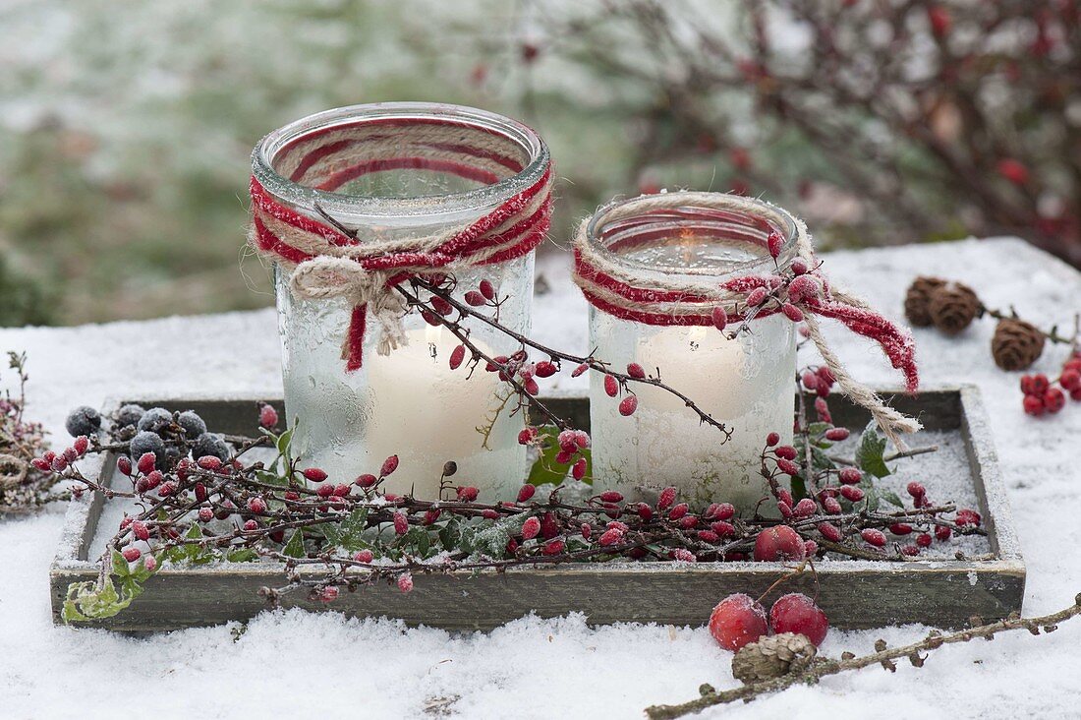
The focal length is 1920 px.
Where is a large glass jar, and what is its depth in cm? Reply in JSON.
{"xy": [415, 376], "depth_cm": 80.3}
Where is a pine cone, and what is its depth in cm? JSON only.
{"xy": [771, 657], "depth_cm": 74.4}
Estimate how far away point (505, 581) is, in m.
0.78
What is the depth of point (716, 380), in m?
0.80
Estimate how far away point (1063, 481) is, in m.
0.91
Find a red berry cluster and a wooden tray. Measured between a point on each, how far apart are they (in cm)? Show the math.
Red berry cluster: pixel (756, 623), depth: about 76.0 cm
Wooden tray: pixel (602, 583), depth: about 77.8 cm
Offset across the image: about 6.2 cm
Depth offset = 77.8 - 76.0 = 1.8 cm
Straight-line distance = sqrt(offset across the image^2 + depth offset^2) = sqrt(6.2^2 + 1.8^2) = 6.5 cm
